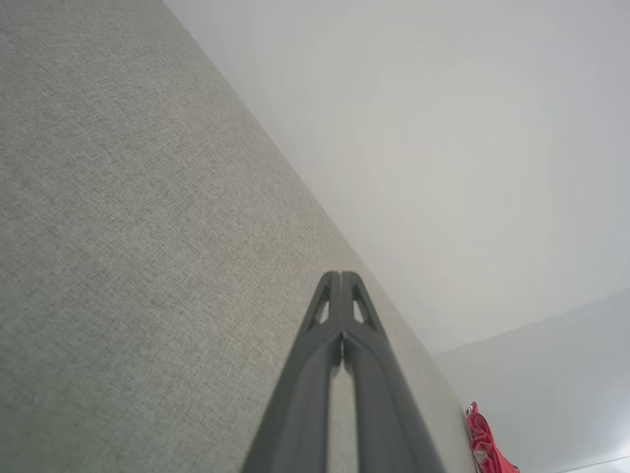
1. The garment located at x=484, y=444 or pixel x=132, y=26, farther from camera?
the garment located at x=484, y=444
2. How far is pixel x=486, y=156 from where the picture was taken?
0.510 m
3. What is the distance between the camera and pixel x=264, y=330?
0.247 m
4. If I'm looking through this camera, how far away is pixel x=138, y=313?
0.184 m
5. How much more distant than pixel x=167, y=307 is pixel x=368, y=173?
0.374 m
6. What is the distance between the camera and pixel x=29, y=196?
0.168 m
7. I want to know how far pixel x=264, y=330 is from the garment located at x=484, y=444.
0.509 m
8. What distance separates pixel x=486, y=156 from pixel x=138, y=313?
0.531 m
